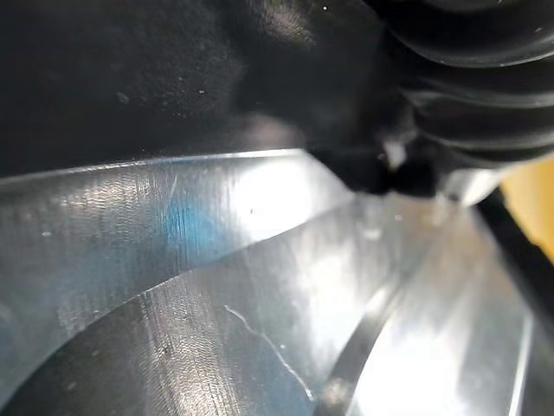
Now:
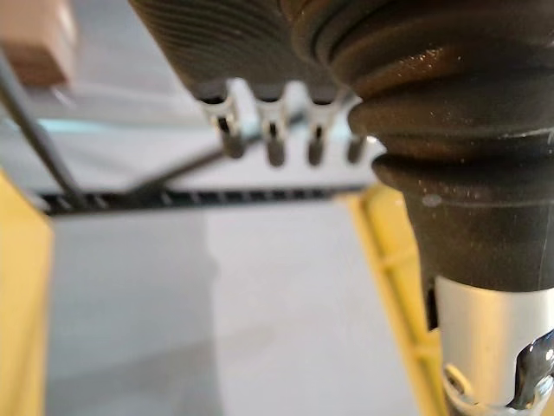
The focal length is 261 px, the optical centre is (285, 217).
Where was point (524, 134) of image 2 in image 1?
on the gripper
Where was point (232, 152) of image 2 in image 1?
moved
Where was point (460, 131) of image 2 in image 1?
on the gripper
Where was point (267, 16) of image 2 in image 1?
moved
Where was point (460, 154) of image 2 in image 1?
on the gripper
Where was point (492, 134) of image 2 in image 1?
on the gripper
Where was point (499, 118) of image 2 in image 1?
on the gripper
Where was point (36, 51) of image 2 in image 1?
out of view
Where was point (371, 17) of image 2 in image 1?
on the gripper
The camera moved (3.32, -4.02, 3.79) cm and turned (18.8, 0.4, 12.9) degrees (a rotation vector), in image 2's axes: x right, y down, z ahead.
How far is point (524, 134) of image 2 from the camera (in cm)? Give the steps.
In image 1: it moves with the camera, so can't triangulate
Depth by eye ≈ 4.9 cm
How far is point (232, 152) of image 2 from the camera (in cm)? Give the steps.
In image 1: it moved, so can't triangulate
Depth by eye ≈ 17.6 cm
